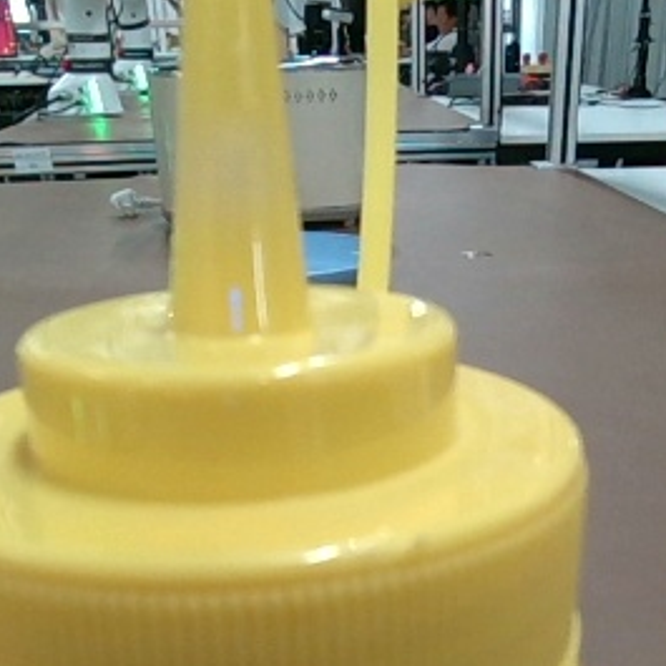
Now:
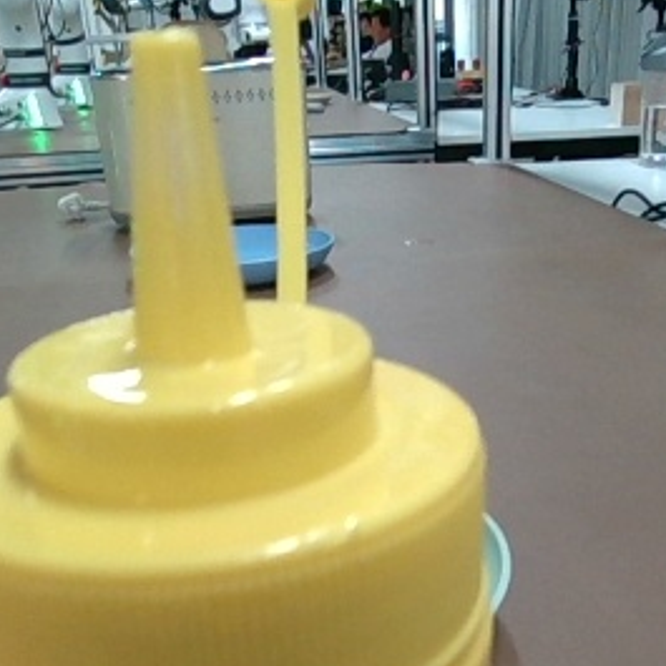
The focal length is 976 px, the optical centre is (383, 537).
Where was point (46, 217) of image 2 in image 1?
[99, 212]
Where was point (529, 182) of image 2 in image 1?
[594, 190]
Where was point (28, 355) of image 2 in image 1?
moved
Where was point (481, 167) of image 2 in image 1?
[545, 172]
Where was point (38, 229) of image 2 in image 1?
[91, 225]
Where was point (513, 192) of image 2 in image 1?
[578, 201]
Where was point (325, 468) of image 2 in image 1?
moved
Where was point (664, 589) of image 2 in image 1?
out of view
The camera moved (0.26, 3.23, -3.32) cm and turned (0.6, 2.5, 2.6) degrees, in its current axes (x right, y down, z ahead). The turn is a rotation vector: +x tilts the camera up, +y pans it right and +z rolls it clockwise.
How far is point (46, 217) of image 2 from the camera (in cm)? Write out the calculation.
Same point in image 1: (99, 212)
Lens distortion: small
With the camera's turn undone = (99, 212) rotated by (-0.6, -2.5, -2.6) degrees = (39, 233)
Parallax in y = 233 − 217 = 16 px
Pixels from centre = 233 − 537 = -304 px
Depth = (focal length × move down − pixels from centre × move ahead) / parallax = (976 × 3.23 − (-304) × (-3.32)) / 16 = (3152.48 − 1009.28) / 16 = 2143.2 / 16 = 133.9 cm
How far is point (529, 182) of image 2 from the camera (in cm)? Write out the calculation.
Same point in image 1: (594, 190)
Lens distortion: small
With the camera's turn undone = (594, 190) rotated by (-0.6, -2.5, -2.6) degrees = (534, 196)
Parallax in y = 196 − 182 = 14 px
Pixels from centre = 196 − 537 = -341 px
Depth = (focal length × move down − pixels from centre × move ahead) / parallax = (976 × 3.23 − (-341) × (-3.32)) / 14 = (3152.48 − 1132.12) / 14 = 2020.36 / 14 = 144.3 cm
